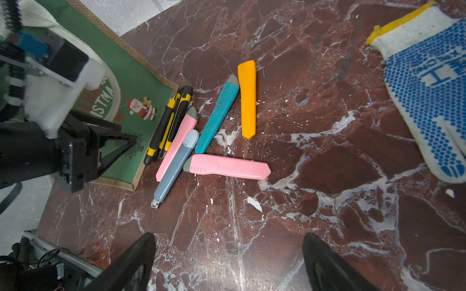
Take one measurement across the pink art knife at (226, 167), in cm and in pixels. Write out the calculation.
Actual size ~ 2.8 cm
Edge pixels: (226, 175), (228, 157)
Size in the image = sqrt((228 - 226)**2 + (175 - 157)**2) = 18 px
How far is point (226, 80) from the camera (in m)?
0.340
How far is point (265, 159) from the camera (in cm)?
25.7
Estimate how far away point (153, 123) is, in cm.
38.7
